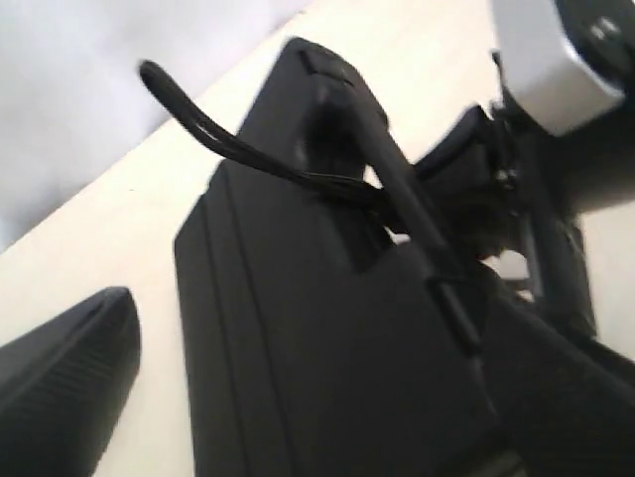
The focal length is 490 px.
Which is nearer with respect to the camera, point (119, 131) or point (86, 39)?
point (86, 39)

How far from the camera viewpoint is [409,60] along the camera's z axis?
579mm

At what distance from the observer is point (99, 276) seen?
47.8 centimetres

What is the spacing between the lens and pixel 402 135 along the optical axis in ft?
1.64

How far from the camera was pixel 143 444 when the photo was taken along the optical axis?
35.7 centimetres

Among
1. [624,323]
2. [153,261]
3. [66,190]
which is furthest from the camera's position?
[66,190]

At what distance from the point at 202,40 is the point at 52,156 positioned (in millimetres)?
219

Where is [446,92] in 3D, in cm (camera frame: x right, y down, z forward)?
(14.0, -13.1, 52.4)

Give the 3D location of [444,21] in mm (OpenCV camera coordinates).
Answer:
(159, -241, 611)

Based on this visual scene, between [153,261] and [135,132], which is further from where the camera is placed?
[135,132]

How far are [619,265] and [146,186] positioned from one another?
18.08 inches

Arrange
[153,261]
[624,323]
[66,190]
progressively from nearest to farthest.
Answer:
[624,323]
[153,261]
[66,190]

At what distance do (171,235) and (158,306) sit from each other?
0.08 m

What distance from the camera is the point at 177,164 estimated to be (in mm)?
562

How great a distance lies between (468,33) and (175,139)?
373mm

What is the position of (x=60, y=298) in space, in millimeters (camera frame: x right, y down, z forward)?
(-245, 79, 473)

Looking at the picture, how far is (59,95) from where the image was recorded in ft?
1.65

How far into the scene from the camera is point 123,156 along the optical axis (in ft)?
1.91

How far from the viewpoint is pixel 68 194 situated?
1.829 feet

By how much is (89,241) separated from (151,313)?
0.14m

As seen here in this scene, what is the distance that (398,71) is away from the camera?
571mm

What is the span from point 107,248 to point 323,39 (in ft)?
1.25
